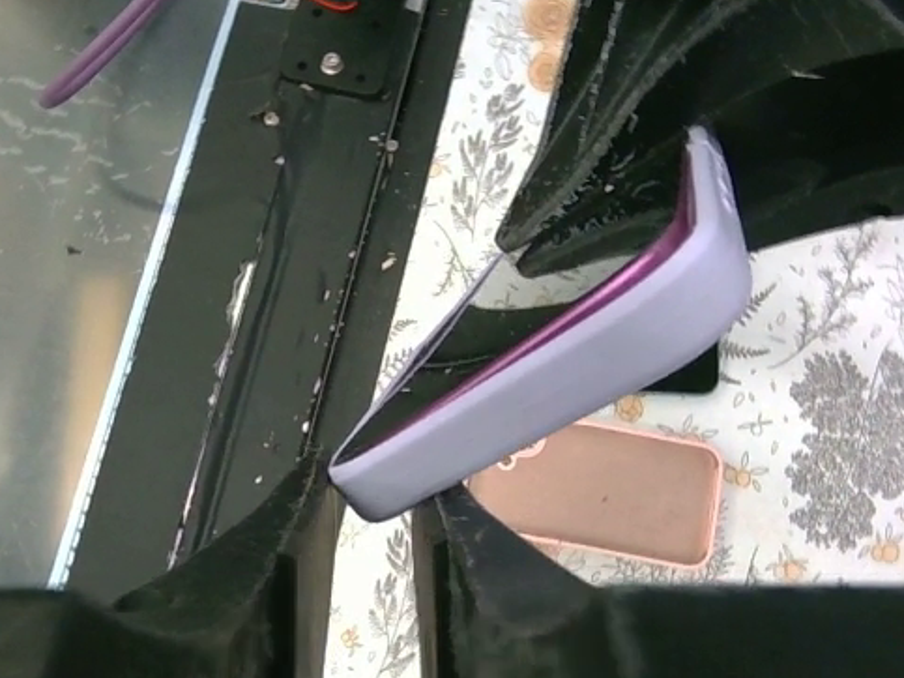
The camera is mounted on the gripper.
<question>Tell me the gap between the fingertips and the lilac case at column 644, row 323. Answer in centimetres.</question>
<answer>6.6 cm</answer>
